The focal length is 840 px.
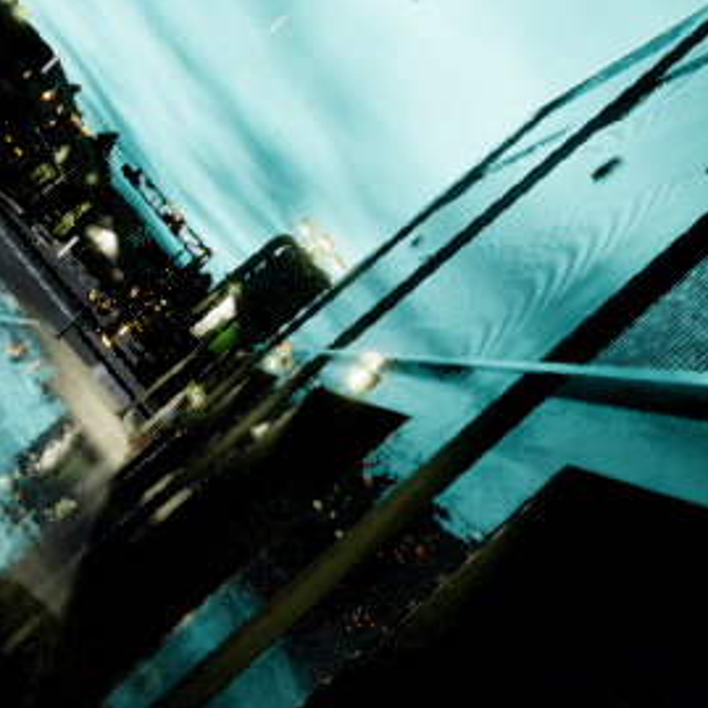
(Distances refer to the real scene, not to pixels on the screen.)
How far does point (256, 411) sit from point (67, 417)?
8427 millimetres

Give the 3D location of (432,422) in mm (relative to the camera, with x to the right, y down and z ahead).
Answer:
(524, 480, 6940)

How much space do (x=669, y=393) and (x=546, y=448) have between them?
3.57ft

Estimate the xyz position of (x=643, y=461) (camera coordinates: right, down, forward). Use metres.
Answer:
(1.38, 0.49, 4.83)

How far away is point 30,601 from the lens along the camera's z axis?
9.57 m

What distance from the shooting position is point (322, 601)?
239 inches

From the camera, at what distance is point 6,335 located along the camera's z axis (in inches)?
809

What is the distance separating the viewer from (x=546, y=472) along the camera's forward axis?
547 cm

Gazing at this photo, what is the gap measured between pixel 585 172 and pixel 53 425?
11.9m

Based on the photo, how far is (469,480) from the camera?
614cm

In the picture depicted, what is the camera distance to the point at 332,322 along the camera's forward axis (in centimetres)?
1831

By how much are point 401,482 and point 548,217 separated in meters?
6.58

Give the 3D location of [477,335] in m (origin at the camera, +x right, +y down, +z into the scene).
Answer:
(1.16, -0.25, 9.18)

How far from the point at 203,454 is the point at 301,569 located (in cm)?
795

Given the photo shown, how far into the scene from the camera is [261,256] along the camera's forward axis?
65652 millimetres

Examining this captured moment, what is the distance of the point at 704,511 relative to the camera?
4.20 meters

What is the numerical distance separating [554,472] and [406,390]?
12.9 feet

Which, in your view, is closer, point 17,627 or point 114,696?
point 114,696

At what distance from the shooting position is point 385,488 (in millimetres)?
6401
